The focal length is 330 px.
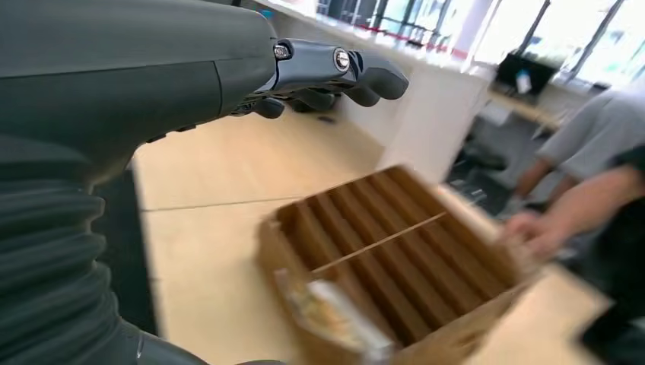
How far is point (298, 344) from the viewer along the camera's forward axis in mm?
314
